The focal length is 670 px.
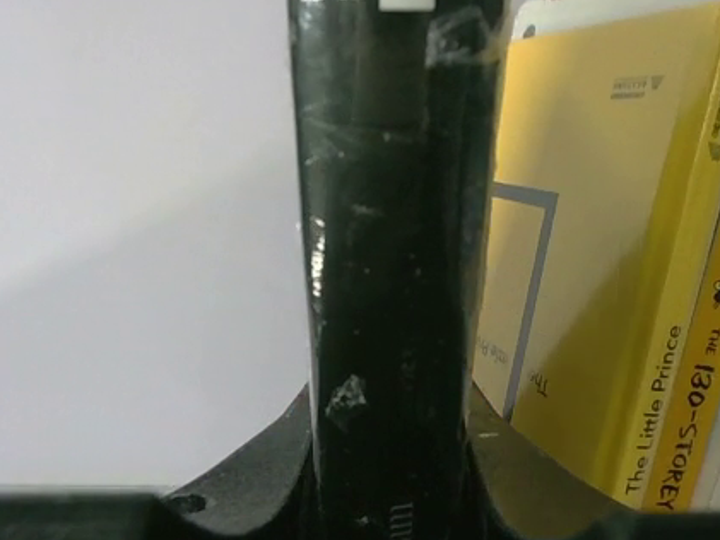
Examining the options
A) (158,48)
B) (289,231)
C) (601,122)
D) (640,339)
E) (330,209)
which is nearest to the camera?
(330,209)

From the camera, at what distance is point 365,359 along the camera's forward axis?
0.068 m

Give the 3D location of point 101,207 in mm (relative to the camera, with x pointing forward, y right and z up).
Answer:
(508, -190, 46)

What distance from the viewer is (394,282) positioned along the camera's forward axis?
65 mm

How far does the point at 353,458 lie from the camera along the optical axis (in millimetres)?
72

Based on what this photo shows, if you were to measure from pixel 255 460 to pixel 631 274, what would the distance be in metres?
0.131

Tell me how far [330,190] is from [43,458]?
61.5cm

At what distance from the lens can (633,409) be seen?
17.9 centimetres

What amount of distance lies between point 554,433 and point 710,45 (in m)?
0.120

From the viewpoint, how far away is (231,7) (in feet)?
1.531

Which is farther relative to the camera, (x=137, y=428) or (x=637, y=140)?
(x=137, y=428)

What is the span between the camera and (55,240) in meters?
0.508

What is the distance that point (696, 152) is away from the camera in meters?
0.165

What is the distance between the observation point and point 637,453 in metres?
0.182

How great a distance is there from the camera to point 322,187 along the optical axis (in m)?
0.062

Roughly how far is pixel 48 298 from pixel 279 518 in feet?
1.692

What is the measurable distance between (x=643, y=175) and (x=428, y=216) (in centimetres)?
14.0

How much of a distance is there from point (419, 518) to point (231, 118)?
458 mm

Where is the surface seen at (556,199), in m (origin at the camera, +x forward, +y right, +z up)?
(0.219, 0.065, 0.024)

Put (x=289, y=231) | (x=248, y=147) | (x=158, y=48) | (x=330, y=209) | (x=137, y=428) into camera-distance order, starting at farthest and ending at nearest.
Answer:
(x=137, y=428) → (x=289, y=231) → (x=248, y=147) → (x=158, y=48) → (x=330, y=209)

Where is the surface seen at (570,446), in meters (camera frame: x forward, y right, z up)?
(0.198, 0.064, -0.054)

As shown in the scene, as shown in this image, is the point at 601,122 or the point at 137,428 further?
the point at 137,428

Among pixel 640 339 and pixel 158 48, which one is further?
pixel 158 48
